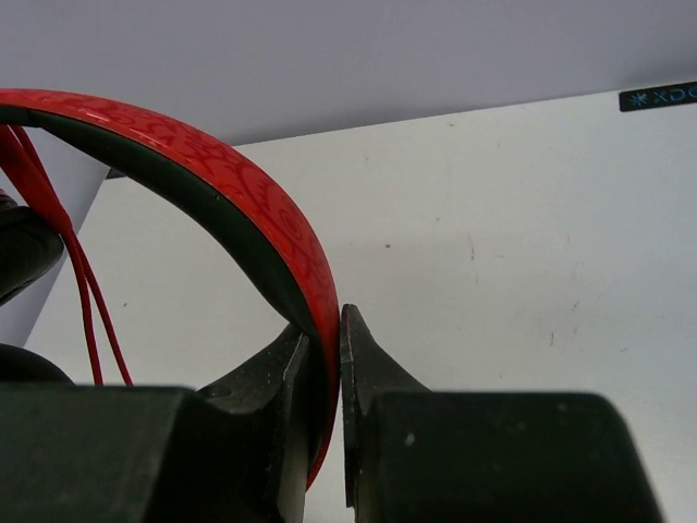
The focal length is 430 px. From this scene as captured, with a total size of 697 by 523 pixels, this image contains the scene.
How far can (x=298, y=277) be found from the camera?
112 mm

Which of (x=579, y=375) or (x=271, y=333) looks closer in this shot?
(x=579, y=375)

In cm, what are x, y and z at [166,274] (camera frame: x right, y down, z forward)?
(-31.4, 1.0, 72.9)

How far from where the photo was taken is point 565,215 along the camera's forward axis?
491 millimetres

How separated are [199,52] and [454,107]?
1.256ft

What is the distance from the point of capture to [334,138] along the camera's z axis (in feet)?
2.303

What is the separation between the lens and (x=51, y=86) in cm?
74.7

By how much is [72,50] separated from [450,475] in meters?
0.849

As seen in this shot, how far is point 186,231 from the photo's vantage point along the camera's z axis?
756 millimetres

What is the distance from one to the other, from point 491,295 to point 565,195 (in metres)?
0.151

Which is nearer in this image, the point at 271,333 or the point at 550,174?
the point at 550,174

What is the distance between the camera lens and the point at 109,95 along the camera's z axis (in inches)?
29.32

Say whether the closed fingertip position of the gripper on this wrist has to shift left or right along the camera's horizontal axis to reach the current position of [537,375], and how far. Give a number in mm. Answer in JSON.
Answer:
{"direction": "right", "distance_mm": 199}

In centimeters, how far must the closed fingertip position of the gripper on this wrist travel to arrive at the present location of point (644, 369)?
38.6

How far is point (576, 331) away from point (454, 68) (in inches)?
14.40

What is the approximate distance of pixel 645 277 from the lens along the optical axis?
0.430 metres

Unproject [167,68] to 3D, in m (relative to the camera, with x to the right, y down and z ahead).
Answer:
(-0.285, -0.313, 0.662)

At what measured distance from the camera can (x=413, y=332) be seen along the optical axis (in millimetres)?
505

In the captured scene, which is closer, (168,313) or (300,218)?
(300,218)

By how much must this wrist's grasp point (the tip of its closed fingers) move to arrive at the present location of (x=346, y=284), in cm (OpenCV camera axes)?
(0.4, 0.6, 42.2)

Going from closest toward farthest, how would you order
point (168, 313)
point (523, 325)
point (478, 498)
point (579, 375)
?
point (478, 498) < point (579, 375) < point (523, 325) < point (168, 313)

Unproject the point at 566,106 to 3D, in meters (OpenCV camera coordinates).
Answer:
(0.285, -0.211, 0.552)

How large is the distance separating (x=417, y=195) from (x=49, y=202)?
19.33 inches

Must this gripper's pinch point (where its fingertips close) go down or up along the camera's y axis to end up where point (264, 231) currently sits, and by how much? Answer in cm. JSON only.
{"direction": "up", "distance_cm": 2.6}

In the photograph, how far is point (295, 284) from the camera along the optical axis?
0.367ft

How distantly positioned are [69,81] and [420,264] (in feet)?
2.233

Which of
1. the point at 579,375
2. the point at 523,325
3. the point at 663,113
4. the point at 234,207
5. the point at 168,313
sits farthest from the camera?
the point at 168,313
